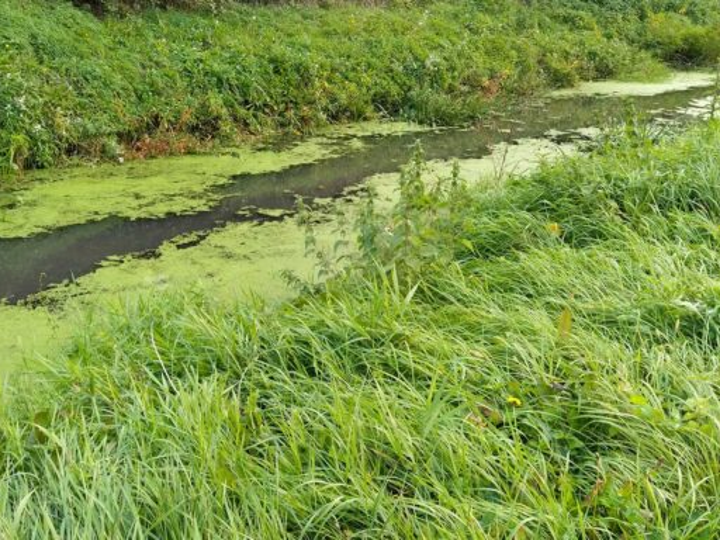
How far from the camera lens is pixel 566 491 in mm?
1912

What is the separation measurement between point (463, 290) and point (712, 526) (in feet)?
5.09

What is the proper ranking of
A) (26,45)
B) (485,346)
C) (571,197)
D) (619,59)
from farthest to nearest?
1. (619,59)
2. (26,45)
3. (571,197)
4. (485,346)

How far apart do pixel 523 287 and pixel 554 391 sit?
971 millimetres

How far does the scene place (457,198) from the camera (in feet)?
12.2

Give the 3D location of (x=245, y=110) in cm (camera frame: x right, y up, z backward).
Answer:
(-109, 152, -750)

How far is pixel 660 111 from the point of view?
30.7ft

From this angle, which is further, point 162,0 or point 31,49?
point 162,0

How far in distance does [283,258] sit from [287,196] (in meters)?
1.44

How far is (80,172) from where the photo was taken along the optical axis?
601 cm

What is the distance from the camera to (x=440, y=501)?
1930 mm

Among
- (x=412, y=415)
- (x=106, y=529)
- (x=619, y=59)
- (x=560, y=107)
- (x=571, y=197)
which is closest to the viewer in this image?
(x=106, y=529)

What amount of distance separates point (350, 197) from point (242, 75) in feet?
8.62

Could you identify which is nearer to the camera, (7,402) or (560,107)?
(7,402)

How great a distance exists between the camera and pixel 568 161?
4725 mm

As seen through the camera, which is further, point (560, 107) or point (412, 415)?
point (560, 107)

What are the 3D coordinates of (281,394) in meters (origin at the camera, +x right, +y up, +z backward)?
(-0.25, -0.40, -2.56)

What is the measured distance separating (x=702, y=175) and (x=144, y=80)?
4866 mm

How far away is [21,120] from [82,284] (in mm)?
2483

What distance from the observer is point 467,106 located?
880 centimetres

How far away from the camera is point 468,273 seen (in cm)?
364

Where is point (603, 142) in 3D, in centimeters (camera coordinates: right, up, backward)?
(171, 89, -563)

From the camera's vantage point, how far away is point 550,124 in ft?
28.7
